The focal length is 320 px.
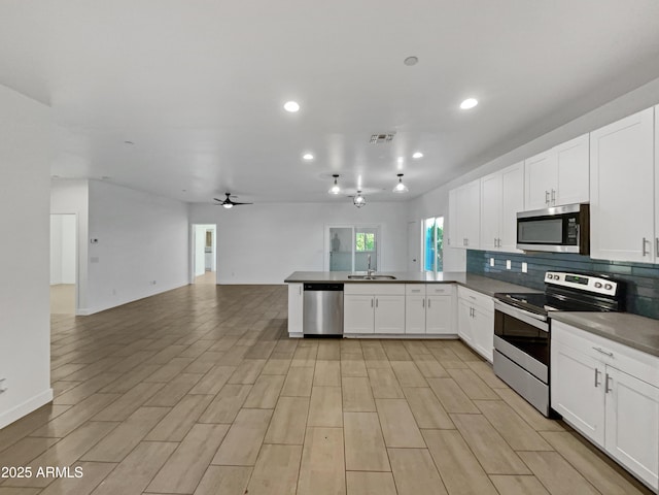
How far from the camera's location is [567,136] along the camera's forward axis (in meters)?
3.26

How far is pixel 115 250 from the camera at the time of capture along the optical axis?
22.4 ft

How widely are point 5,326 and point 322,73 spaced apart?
10.2ft

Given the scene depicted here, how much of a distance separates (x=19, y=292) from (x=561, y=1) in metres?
4.16

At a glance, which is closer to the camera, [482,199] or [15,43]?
[15,43]

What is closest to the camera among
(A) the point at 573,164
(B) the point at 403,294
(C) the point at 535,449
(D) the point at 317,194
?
(C) the point at 535,449

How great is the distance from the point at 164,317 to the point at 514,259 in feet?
19.4

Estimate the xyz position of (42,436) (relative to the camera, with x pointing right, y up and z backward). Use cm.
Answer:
(-211, -139, -232)

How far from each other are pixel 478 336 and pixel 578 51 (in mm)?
2973

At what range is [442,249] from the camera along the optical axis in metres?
7.09

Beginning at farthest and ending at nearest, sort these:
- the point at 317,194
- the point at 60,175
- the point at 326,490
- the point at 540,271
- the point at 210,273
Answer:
1. the point at 210,273
2. the point at 317,194
3. the point at 60,175
4. the point at 540,271
5. the point at 326,490

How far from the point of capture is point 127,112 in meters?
2.95

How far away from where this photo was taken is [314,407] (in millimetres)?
2719

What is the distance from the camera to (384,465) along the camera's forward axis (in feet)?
6.60

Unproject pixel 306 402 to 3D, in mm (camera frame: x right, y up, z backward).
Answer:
(-205, -1374, -2803)

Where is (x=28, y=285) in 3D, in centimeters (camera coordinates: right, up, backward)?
(-253, -32, -266)

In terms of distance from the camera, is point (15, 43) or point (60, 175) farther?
point (60, 175)

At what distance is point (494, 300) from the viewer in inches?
132

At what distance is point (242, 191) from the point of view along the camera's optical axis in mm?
7598

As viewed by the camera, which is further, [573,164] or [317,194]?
[317,194]

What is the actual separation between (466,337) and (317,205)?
22.0 ft

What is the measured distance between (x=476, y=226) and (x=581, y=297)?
1.78 meters

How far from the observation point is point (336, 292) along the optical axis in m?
4.64
